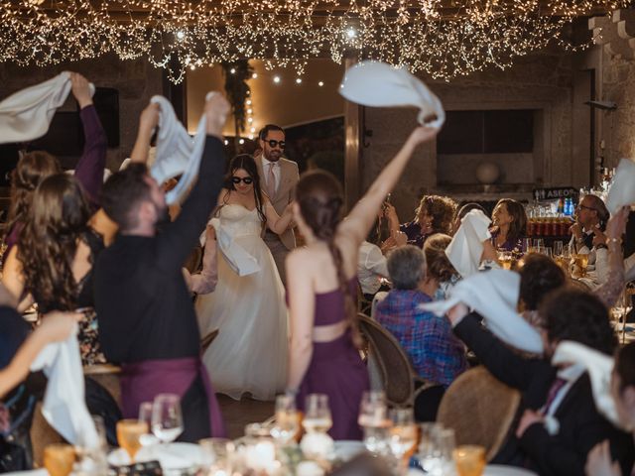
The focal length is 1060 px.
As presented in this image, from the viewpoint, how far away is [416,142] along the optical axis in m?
3.46

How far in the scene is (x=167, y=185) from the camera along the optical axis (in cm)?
741

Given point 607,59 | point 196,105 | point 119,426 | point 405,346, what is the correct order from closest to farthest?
point 119,426 < point 405,346 < point 607,59 < point 196,105

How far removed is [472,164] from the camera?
15.2m

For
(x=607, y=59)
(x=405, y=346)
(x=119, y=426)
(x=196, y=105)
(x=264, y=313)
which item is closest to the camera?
(x=119, y=426)

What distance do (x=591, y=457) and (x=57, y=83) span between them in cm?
248

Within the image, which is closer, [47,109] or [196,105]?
[47,109]

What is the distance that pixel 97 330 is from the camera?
12.4 feet

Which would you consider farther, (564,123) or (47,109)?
(564,123)

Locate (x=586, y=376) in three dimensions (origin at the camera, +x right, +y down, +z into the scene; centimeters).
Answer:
(75, 39, 294)

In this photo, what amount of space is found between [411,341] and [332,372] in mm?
1345

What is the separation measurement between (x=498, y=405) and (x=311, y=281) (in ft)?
2.30

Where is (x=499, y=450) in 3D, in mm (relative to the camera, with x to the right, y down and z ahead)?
(550, 643, 3189)

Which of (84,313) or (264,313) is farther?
(264,313)

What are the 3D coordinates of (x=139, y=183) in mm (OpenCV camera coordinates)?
(-523, -159, 3102)

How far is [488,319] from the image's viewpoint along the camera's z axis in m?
3.40

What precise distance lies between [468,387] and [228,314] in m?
3.49

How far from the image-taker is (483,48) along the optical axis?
14.1 meters

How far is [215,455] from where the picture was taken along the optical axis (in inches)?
96.0

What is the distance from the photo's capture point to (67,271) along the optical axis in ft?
12.0

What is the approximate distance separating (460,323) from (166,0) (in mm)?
7459

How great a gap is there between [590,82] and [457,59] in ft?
5.80

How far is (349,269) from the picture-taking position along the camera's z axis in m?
3.44
